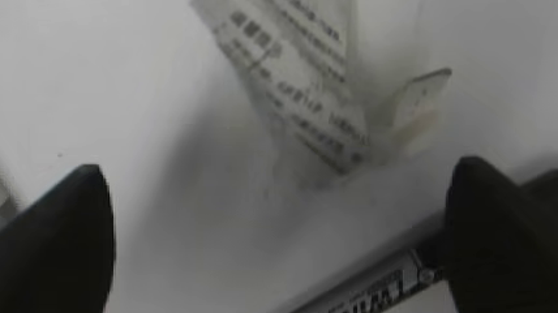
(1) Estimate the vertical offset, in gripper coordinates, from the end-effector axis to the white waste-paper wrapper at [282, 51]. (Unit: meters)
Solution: 0.028 m up
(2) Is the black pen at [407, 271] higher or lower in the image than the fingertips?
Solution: lower
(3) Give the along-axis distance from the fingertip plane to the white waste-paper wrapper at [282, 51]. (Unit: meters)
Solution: 0.014 m
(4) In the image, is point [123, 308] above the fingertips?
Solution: no
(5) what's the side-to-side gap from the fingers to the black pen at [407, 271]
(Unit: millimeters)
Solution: 33 mm right
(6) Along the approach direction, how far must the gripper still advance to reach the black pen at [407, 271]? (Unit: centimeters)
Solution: 3.1 cm
